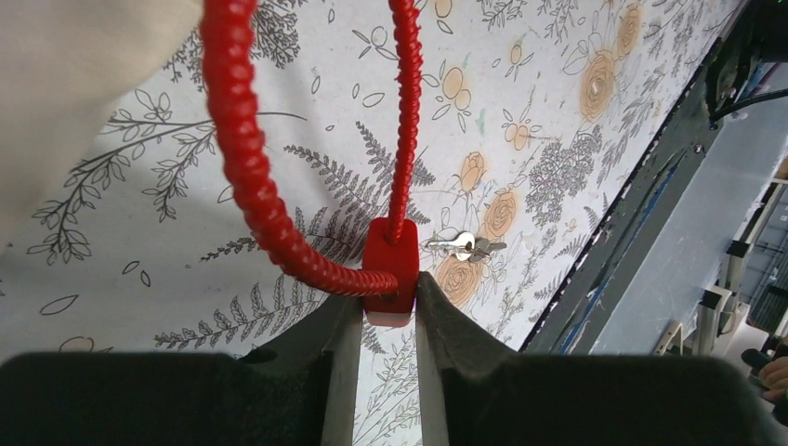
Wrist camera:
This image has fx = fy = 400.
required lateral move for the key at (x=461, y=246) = right
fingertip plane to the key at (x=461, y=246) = 4.2 cm
